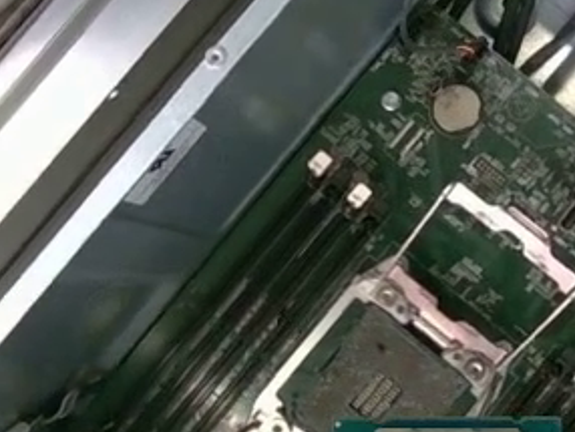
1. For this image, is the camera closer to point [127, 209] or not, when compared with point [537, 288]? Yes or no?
Yes.
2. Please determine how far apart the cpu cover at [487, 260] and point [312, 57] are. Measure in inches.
4.5in.
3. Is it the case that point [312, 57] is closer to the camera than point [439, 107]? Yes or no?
Yes.
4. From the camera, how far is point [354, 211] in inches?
12.8in.
